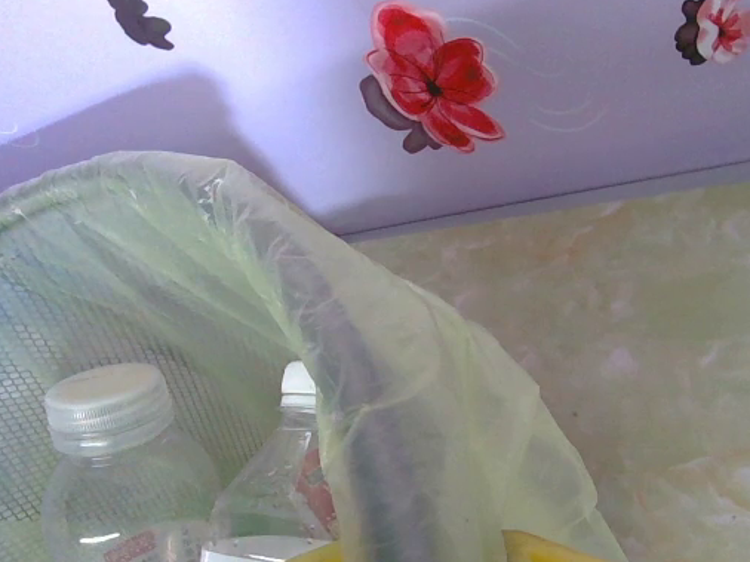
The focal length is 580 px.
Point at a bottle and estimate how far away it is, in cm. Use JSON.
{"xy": [132, 490], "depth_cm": 20.4}
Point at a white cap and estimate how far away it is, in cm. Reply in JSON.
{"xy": [110, 408], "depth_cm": 19.5}
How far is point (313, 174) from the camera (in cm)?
45.2
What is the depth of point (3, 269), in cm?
18.0
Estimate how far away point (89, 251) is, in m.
0.168
